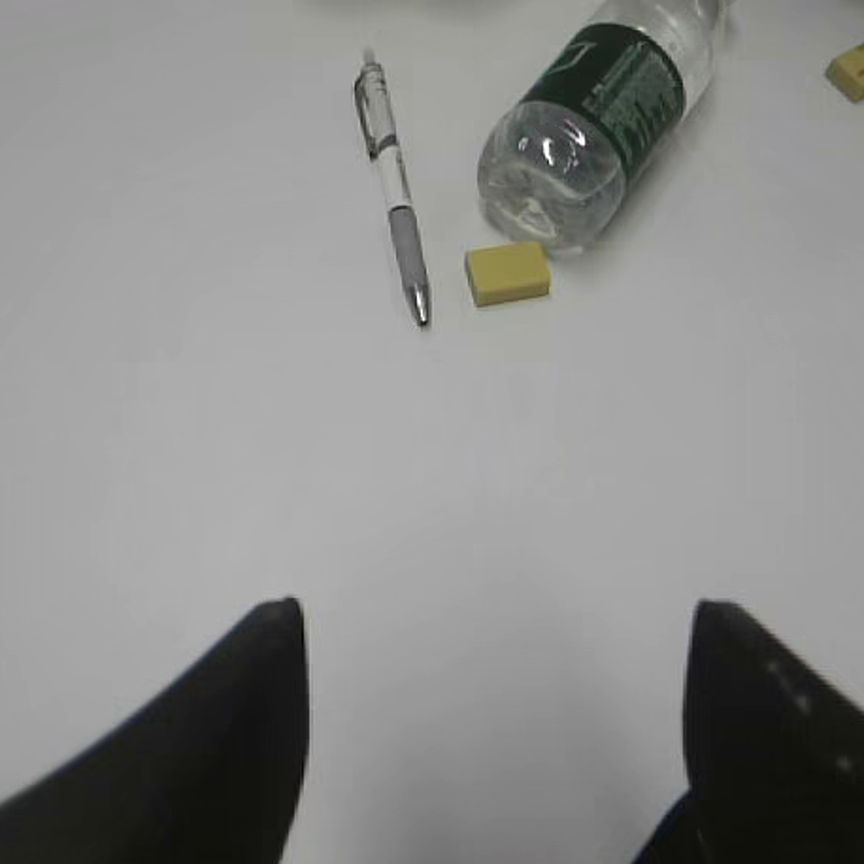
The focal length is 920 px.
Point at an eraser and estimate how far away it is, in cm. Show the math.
Position in the image: (506, 272)
Opposite edges: (467, 280), (549, 266)
Size in the image = √((549 − 467)² + (280 − 266)²) = 83 px
Actual size ≈ 3.4 cm
Depth = focal length × actual size ÷ size in the image = 920 × 3.4 ÷ 83 = 37.7 cm
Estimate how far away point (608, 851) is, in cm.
29.7
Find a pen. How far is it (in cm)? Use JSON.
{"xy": [393, 189], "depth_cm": 39.4}
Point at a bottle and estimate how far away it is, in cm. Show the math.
Position in the image: (606, 114)
Opposite edges: (546, 72), (654, 148)
Size in the image = √((654 − 546)² + (148 − 72)²) = 132 px
Actual size ≈ 5.3 cm
Depth = focal length × actual size ÷ size in the image = 920 × 5.3 ÷ 132 = 36.9 cm
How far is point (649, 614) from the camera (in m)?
0.331
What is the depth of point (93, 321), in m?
0.367
